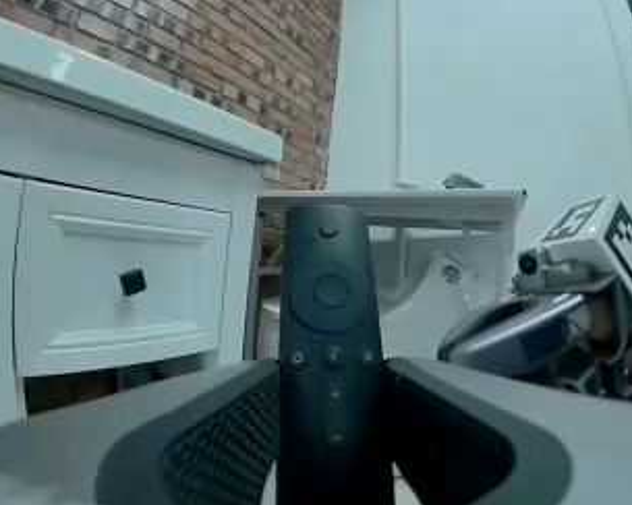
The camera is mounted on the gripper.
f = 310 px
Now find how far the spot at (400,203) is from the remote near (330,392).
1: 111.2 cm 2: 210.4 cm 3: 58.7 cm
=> 3: 58.7 cm
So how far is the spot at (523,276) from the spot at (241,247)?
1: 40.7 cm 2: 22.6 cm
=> 1: 40.7 cm
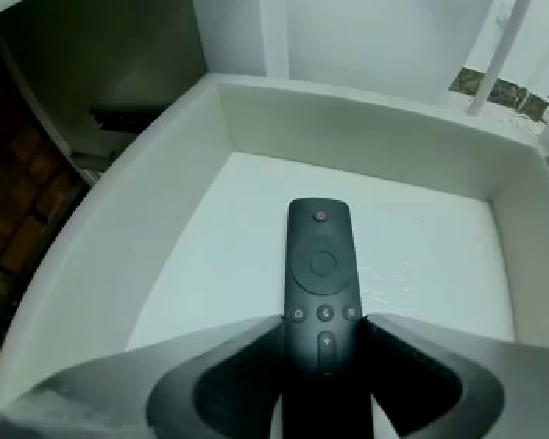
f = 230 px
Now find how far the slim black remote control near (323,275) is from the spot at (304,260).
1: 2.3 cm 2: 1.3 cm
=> 2: 1.3 cm
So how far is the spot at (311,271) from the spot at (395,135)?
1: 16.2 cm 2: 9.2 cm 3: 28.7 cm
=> 2: 9.2 cm
